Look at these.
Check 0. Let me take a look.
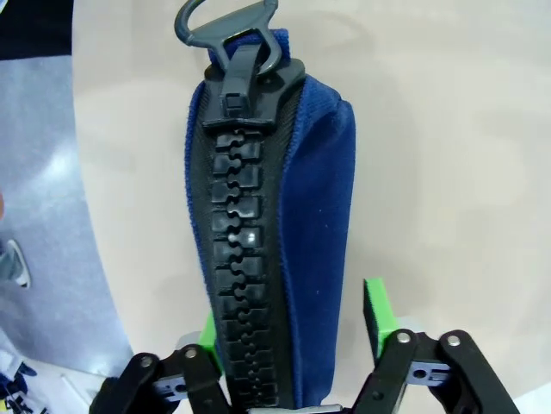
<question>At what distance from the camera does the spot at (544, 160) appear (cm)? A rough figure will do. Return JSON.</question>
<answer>{"value_cm": 16}</answer>
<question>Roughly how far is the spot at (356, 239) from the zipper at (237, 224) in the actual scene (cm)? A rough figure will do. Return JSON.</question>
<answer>{"value_cm": 11}</answer>
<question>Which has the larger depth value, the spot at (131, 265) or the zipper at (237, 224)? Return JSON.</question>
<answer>{"value": "spot at (131, 265)"}</answer>
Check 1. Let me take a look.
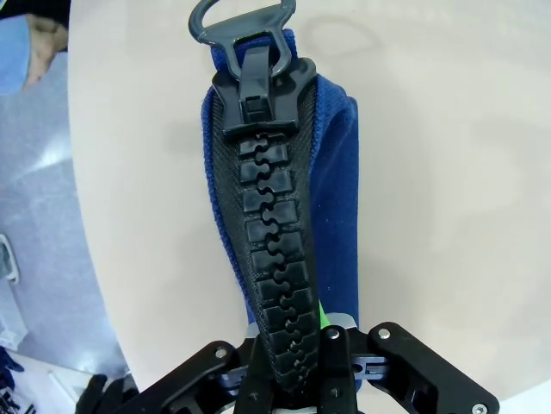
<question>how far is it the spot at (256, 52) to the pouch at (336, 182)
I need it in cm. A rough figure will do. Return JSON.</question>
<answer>{"value_cm": 7}</answer>
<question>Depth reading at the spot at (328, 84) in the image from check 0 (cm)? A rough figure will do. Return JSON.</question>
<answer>{"value_cm": 16}</answer>
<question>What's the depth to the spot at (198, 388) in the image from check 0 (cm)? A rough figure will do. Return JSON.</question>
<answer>{"value_cm": 8}</answer>
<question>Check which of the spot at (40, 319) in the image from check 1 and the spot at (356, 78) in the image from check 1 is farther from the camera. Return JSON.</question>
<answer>{"value": "spot at (40, 319) in the image from check 1"}</answer>
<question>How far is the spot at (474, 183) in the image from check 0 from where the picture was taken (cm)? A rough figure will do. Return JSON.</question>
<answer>{"value_cm": 17}</answer>
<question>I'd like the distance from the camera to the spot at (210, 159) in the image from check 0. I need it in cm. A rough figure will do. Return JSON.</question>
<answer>{"value_cm": 8}</answer>
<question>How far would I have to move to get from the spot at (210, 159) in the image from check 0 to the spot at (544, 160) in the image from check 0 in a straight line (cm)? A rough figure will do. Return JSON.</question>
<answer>{"value_cm": 22}</answer>
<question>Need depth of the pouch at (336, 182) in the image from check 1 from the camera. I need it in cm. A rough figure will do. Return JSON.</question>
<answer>{"value_cm": 13}</answer>
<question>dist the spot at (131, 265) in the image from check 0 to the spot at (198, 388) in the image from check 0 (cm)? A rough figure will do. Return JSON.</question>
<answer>{"value_cm": 14}</answer>
